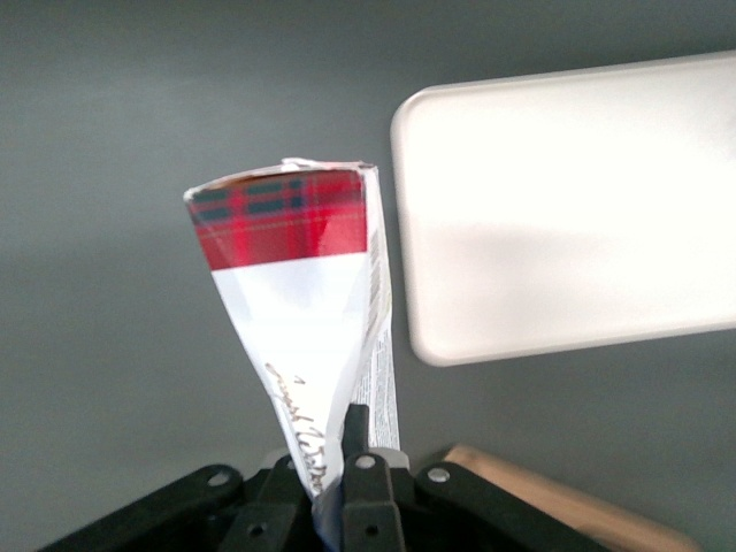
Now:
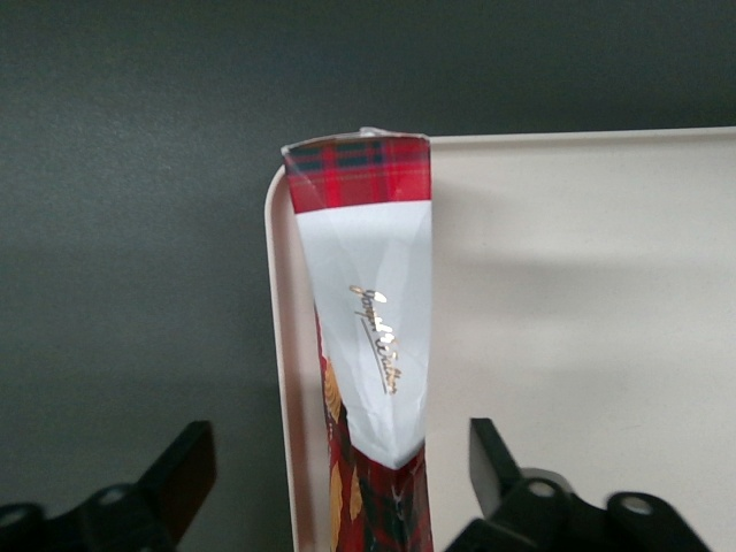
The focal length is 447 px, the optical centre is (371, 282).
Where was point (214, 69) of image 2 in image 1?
[365, 51]
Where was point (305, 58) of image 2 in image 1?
[414, 41]
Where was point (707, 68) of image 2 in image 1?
[639, 27]
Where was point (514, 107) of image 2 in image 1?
[529, 59]
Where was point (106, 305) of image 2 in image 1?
hidden
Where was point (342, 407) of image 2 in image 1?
moved
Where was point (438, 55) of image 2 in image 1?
[486, 33]
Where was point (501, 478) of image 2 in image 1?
on the gripper
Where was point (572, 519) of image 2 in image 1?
on the gripper
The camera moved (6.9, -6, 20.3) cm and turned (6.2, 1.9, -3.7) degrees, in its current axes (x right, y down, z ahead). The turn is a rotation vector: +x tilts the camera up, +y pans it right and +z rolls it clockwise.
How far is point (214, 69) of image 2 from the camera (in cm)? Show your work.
In image 1: (365, 51)
Lens distortion: small
With the camera's turn undone = (365, 51) rotated by (-6.2, -1.9, 3.7) degrees = (364, 109)
Shift in x = 364 - 214 = 150 px
Pixels from centre = 364 - 371 = -7 px
Depth = (focal length * move right - pixels from centre * move ahead) / shift = (447 * 6.9 - (-7) * 20.3) / 150 = (3084.3 - (-142.1)) / 150 = 3226.4 / 150 = 21.5 cm
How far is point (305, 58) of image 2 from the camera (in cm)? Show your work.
In image 1: (414, 41)
Lens distortion: small
With the camera's turn undone = (414, 41) rotated by (-6.2, -1.9, 3.7) degrees = (410, 103)
Shift in x = 410 - 305 = 105 px
Pixels from centre = 410 - 371 = 39 px
Depth = (focal length * move right - pixels from centre * move ahead) / shift = (447 * 6.9 - 39 * 20.3) / 105 = (3084.3 - 791.7) / 105 = 2292.6 / 105 = 21.8 cm
